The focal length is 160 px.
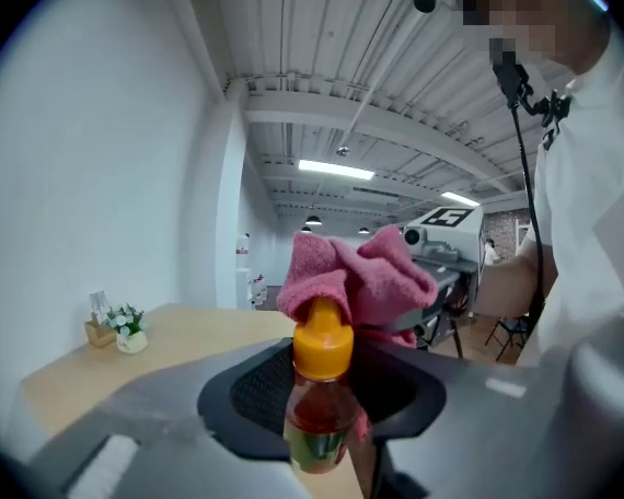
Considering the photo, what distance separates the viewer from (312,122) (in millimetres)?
1649

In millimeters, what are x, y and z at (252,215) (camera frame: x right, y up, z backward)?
(-1192, 693, -3178)

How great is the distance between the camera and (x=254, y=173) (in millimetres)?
2927

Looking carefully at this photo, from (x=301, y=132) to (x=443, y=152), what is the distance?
2.121 meters

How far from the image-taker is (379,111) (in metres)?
1.619

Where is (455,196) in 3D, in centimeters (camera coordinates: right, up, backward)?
(284.1, 107.2, -258.0)

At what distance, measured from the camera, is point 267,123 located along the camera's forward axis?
6.767 ft

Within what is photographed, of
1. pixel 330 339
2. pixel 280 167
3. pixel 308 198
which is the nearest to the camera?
pixel 330 339

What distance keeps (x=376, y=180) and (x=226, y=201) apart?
334.3 cm

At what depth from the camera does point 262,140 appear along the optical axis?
249.2cm

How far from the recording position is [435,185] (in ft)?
11.428

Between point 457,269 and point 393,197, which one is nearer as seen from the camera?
point 457,269

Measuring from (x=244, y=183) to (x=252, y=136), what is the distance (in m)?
0.804

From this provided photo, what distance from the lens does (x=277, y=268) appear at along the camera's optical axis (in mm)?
4676

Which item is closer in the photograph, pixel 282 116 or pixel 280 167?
pixel 282 116

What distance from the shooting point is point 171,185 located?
931 mm

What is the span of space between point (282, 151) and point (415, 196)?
10.840 ft
